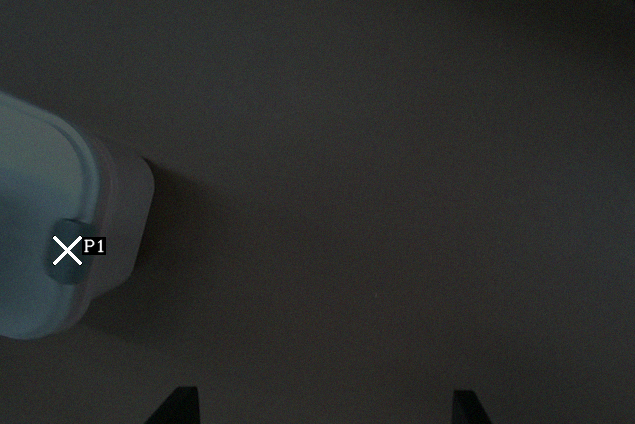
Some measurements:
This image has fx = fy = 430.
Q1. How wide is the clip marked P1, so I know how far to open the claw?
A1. ~4.7 cm.

